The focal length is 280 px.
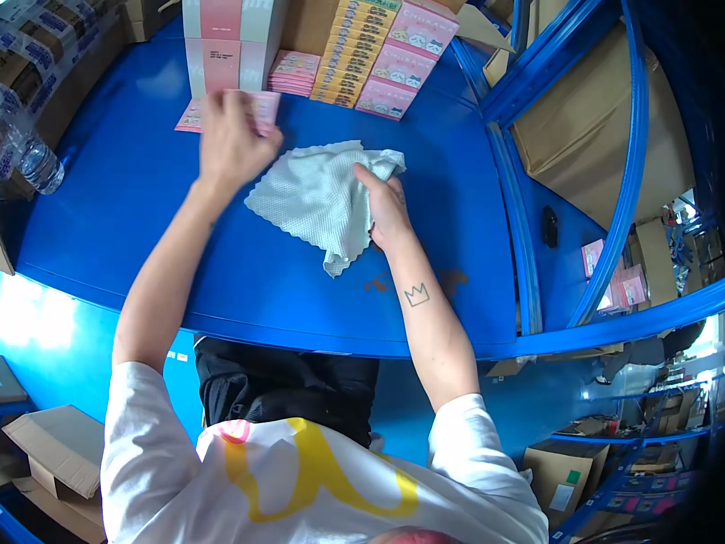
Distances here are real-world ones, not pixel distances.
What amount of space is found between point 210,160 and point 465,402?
1.401 ft

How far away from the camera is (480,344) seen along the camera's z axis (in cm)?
43.6

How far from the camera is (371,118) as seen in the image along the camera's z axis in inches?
18.75

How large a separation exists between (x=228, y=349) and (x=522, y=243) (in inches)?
24.87

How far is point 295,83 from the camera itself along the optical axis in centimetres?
38.4

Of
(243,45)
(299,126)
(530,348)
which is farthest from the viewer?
(530,348)

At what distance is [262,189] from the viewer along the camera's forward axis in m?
0.356

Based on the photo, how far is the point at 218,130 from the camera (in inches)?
10.25

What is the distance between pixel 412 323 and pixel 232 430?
32.5 centimetres

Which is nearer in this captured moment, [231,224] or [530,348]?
[231,224]

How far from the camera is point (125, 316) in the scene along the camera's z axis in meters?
0.210

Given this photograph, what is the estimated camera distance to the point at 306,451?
313mm

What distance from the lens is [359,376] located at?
61.4cm

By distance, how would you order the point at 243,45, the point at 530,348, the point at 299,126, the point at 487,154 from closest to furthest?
the point at 243,45
the point at 299,126
the point at 530,348
the point at 487,154

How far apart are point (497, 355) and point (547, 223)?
344mm

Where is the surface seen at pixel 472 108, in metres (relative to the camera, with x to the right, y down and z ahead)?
(0.316, -0.439, 0.628)

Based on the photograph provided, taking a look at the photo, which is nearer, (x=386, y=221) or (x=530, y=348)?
(x=386, y=221)

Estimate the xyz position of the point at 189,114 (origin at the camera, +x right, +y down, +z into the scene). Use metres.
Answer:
(-0.273, -0.253, 0.332)

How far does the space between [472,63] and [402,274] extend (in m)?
0.912

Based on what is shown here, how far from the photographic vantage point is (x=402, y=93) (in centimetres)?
41.4

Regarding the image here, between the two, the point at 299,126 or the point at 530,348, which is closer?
the point at 299,126

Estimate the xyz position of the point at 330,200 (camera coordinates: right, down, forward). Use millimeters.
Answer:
(-42, -95, 358)

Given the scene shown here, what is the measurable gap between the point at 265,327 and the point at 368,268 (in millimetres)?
160
